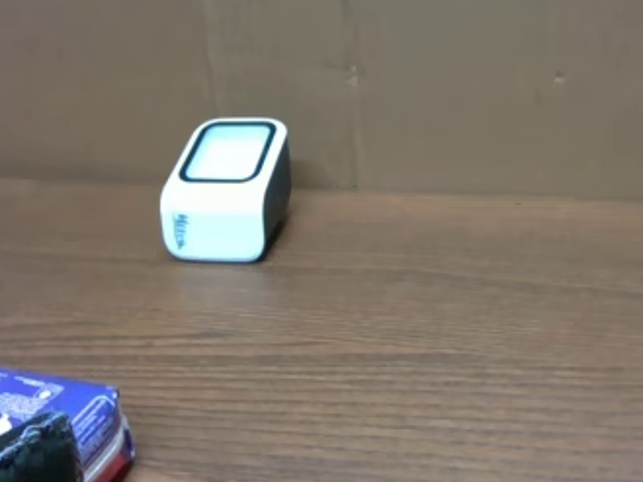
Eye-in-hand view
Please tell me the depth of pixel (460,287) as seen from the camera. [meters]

0.476

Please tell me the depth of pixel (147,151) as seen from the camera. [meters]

0.723

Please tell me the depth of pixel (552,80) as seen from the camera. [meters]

0.556

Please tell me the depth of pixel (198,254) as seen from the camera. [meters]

0.545

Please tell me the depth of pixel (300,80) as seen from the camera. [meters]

0.631

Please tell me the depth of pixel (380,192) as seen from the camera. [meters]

0.653

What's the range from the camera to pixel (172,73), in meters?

0.669

